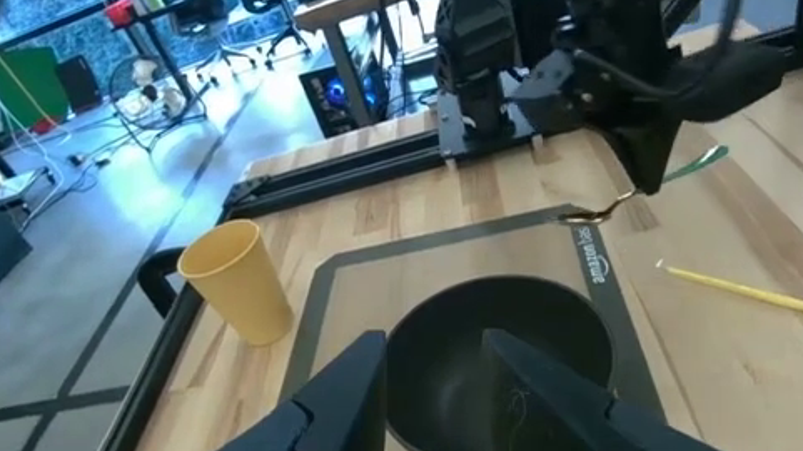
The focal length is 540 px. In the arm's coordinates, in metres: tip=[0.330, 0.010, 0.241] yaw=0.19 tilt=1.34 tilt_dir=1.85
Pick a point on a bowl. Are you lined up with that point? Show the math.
Bowl: at (526, 306)
Spot straight below the gripper: below the image
Error right in the image ≈ 0.021 m
Error up in the image ≈ 0.221 m
Image right, in the arm's axes = (cos(yaw), sin(yaw)) = (cos(0.19), sin(0.19)) = (0.982, 0.189)
Image up, in the arm's axes = (-sin(yaw), cos(yaw)) = (-0.189, 0.982)
Move = error right × image right + error up × image up = 0.021 × (0.982, 0.189) + 0.221 × (-0.189, 0.982) = (-0.021, 0.221) m
New position = tip + move = (0.330, 0.010) + (-0.021, 0.221) = (0.309, 0.231) m
Distance to move = √((-0.021)² + 0.221²) = 0.222 m
Lined up (within 0.02 m)? 0.222 ≥ 0.02, so no
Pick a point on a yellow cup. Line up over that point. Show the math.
Yellow cup: at (226, 266)
Spot straight below the gripper: below the image
Error right in the image ≈ -0.212 m
Error up in the image ≈ 0.311 m
Image right, in the arm's axes = (cos(yaw), sin(yaw)) = (cos(0.19), sin(0.19)) = (0.982, 0.189)
Image up, in the arm's axes = (-sin(yaw), cos(yaw)) = (-0.189, 0.982)
Move = error right × image right + error up × image up = -0.212 × (0.982, 0.189) + 0.311 × (-0.189, 0.982) = (-0.267, 0.265) m
New position = tip + move = (0.330, 0.010) + (-0.267, 0.265) = (0.063, 0.275) m
Distance to move = √((-0.267)² + 0.265²) = 0.376 m
Lined up to begin with (within 0.02 m)? 0.376 ≥ 0.02, so no
